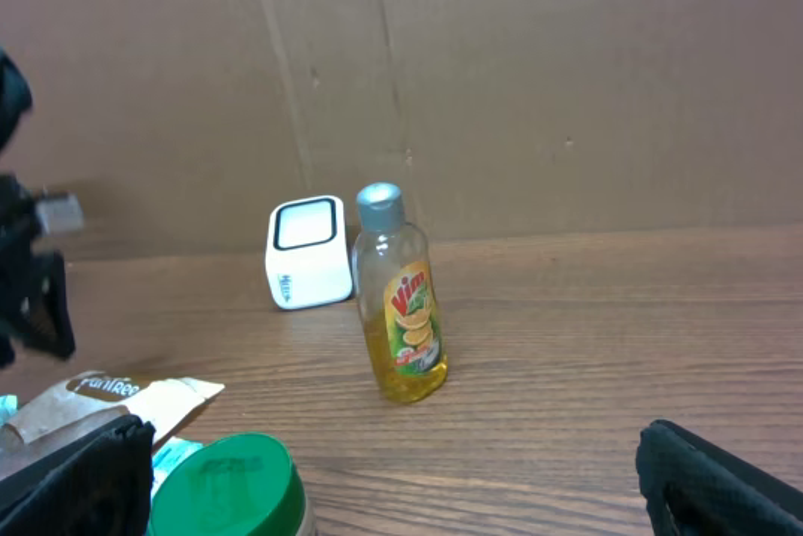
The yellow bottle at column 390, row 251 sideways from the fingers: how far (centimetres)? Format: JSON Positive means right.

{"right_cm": -1.3}

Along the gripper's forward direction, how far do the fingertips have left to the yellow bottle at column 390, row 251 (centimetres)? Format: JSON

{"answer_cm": 23.2}

